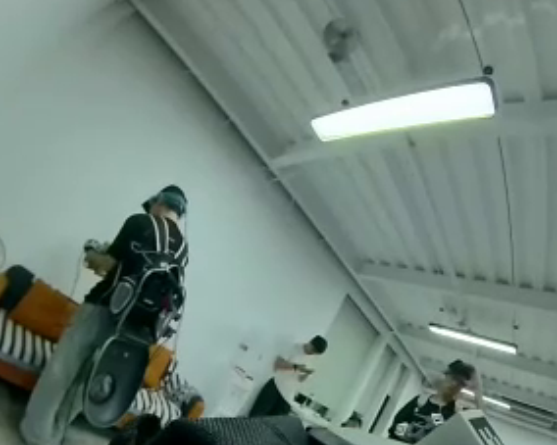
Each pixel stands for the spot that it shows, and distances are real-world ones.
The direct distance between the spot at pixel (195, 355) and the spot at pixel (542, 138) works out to 3.2 m.
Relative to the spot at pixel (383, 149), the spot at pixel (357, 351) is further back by 2.1 m.
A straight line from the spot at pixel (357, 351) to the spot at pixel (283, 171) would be 3.2 m long.
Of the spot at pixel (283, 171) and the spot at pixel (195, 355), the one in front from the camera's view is the spot at pixel (195, 355).
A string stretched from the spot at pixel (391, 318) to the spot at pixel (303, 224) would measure 2.5 m.
